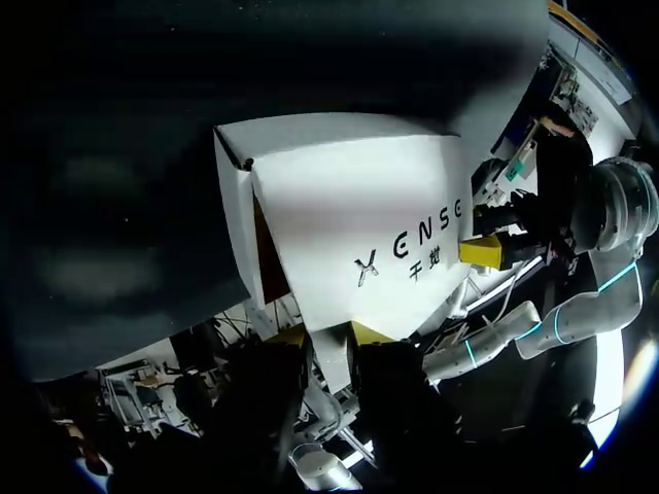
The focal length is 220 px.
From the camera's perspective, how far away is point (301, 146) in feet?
0.241

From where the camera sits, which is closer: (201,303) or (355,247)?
(355,247)

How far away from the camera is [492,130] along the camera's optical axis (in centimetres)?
34.6

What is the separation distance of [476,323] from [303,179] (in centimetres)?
560.3

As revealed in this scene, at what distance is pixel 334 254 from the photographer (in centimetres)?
9.8

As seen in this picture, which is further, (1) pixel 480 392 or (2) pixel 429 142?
(1) pixel 480 392

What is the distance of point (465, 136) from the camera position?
272 millimetres

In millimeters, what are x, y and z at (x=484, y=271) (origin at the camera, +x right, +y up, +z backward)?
(1018, -196, -1178)

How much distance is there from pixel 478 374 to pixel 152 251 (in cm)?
534.2

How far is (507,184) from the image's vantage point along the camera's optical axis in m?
3.220

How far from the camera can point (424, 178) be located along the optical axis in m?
0.121

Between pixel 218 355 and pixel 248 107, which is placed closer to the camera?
pixel 248 107

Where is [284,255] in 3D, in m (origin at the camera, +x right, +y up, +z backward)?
(-0.018, -0.005, -0.083)

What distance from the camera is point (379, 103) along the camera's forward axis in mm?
129

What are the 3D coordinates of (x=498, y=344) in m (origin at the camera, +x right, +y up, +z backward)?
(0.464, -0.284, -0.418)

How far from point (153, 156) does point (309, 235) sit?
0.081 m

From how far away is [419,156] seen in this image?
0.113m

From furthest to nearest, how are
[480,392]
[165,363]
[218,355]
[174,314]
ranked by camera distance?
[480,392]
[165,363]
[218,355]
[174,314]

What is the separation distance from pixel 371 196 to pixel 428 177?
0.052m

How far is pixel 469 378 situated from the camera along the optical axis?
329.8cm

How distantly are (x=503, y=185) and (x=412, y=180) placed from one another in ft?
15.726

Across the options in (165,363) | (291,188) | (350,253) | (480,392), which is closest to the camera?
(291,188)

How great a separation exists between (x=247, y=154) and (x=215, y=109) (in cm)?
3.9
